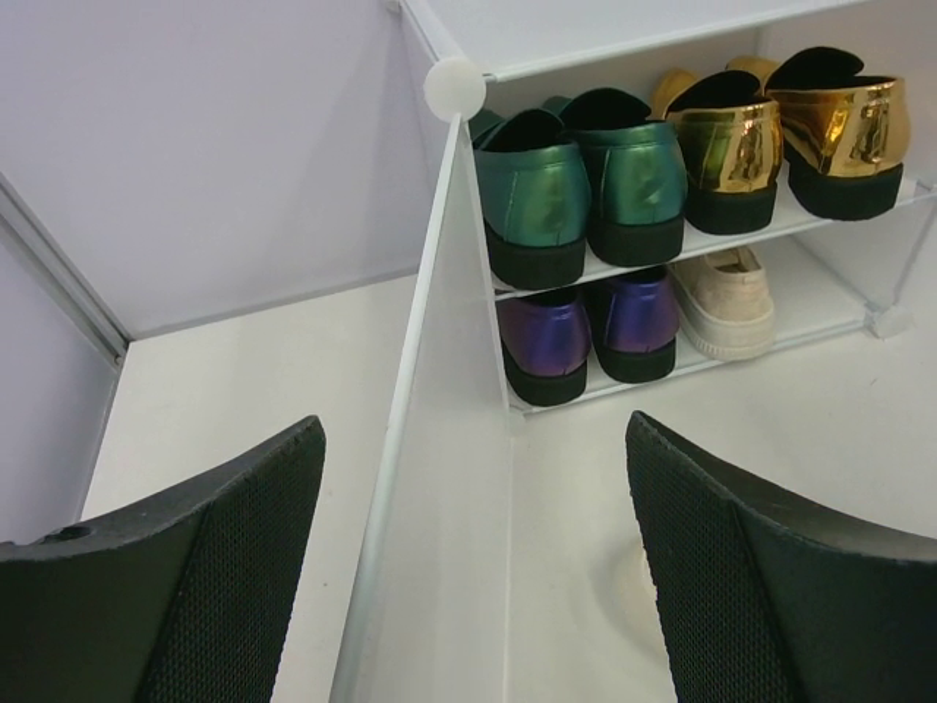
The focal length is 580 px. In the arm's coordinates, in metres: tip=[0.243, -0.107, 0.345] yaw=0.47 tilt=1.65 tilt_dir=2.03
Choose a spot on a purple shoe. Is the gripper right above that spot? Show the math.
Purple shoe: pixel (633, 306)
Going straight down, the gripper lands: below the image
Offset right in the image ≈ 0.115 m
Offset up in the image ≈ 0.294 m
Image right, in the arm's axes = (cos(yaw), sin(yaw)) = (cos(0.47), sin(0.47)) = (0.892, 0.453)
Image up, in the arm's axes = (-sin(yaw), cos(yaw)) = (-0.453, 0.892)
Move = offset right × image right + offset up × image up = 0.115 × (0.892, 0.453) + 0.294 × (-0.453, 0.892) = (-0.031, 0.314) m
Goal = tip + move = (0.243, -0.107) + (-0.031, 0.314) = (0.212, 0.207) m
Length of the move = √((-0.031)² + 0.314²) = 0.316 m
Lined up (within 0.02 m)? 0.316 ≥ 0.02, so no
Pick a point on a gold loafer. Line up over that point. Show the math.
Gold loafer: pixel (844, 117)
Going straight down, the gripper lands: below the image
Offset right in the image ≈ 0.274 m
Offset up in the image ≈ 0.338 m
Image right, in the arm's axes = (cos(yaw), sin(yaw)) = (cos(0.47), sin(0.47)) = (0.892, 0.453)
Image up, in the arm's axes = (-sin(yaw), cos(yaw)) = (-0.453, 0.892)
Move = offset right × image right + offset up × image up = 0.274 × (0.892, 0.453) + 0.338 × (-0.453, 0.892) = (0.091, 0.426) m
Goal = tip + move = (0.243, -0.107) + (0.091, 0.426) = (0.334, 0.319) m
Length of the move = √(0.091² + 0.426²) = 0.436 m
Lined up already (within 0.02 m)? 0.436 ≥ 0.02, so no
